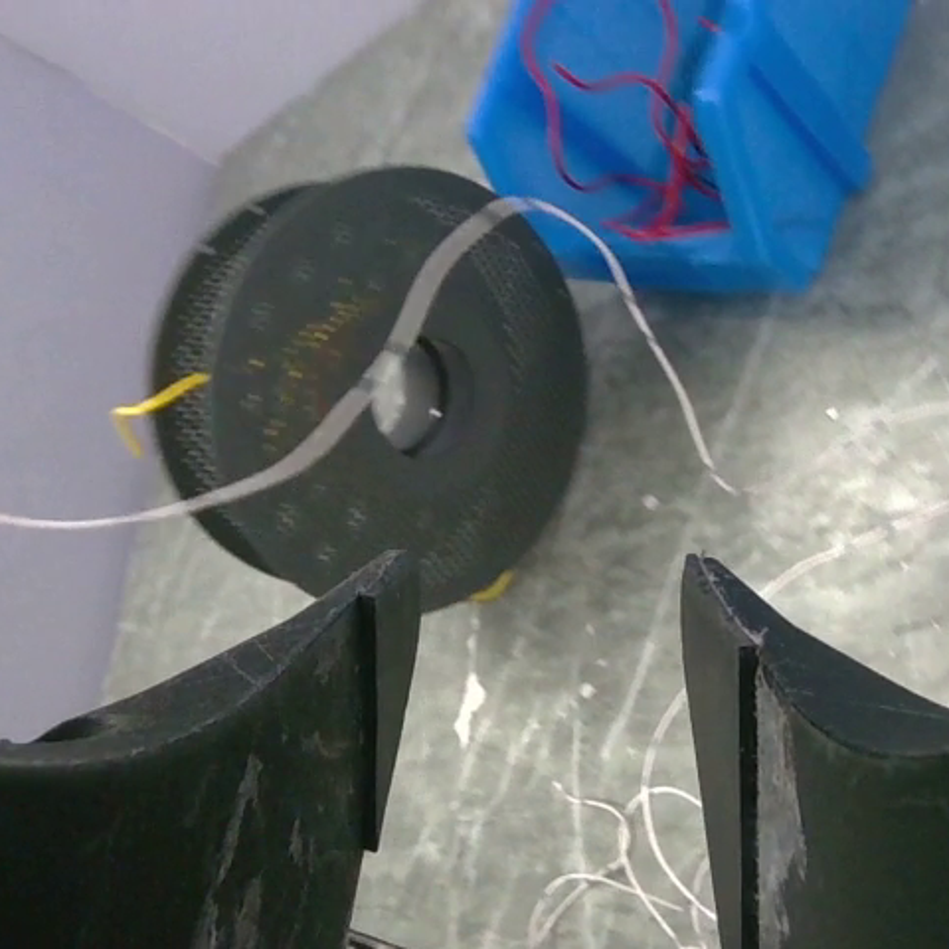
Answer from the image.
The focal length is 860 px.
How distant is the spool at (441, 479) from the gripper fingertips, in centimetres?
25.2 centimetres

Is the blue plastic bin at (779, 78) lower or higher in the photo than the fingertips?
Higher

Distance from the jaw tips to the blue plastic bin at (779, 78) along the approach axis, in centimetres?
23.7 centimetres

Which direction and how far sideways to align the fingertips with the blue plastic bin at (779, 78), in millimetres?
Right 78 millimetres

